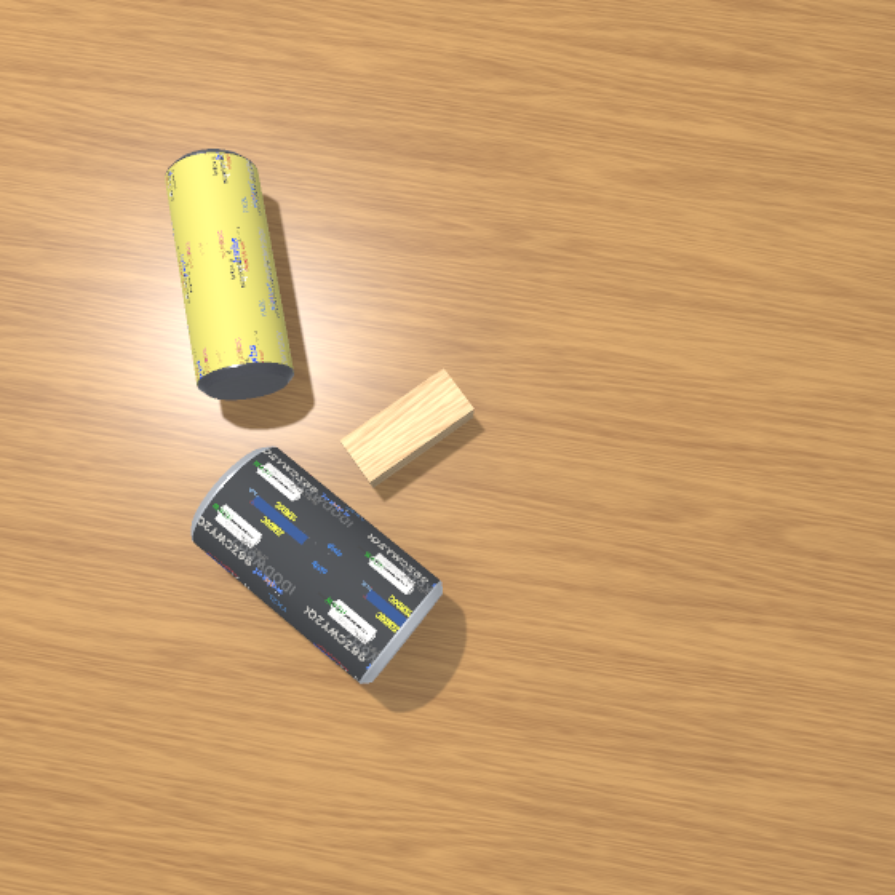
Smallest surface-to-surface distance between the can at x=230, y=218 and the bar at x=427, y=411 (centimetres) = 4 cm
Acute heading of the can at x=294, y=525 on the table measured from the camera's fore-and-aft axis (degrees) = 51°
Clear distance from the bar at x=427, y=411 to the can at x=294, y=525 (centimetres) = 2 cm
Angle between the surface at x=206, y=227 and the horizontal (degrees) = 6°
